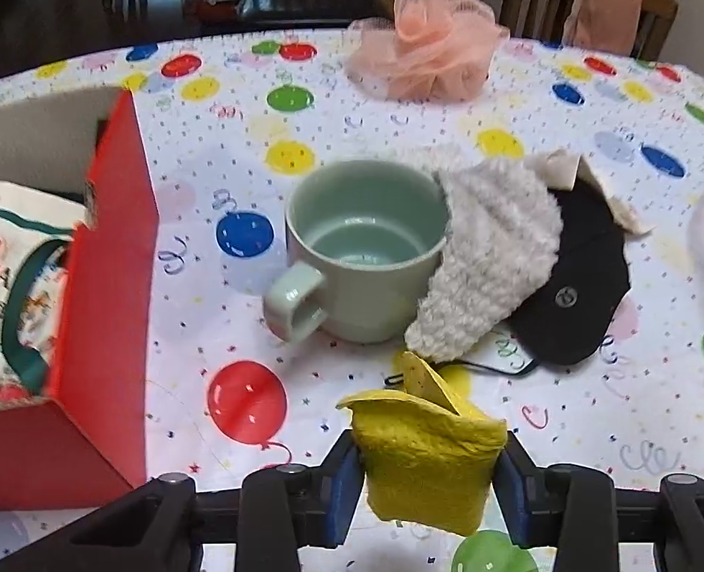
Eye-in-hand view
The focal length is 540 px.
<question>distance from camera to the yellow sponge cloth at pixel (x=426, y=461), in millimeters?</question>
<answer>About 124 mm.</answer>
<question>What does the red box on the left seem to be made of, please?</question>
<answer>The red box seems to be made of cardboard.</answer>
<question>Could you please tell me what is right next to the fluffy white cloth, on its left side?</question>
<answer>A pale green mug</answer>
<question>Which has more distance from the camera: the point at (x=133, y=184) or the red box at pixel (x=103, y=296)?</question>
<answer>The point at (x=133, y=184).</answer>
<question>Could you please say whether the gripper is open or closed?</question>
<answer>The gripper is partly open, with its fingers closed around a yellow item.</answer>
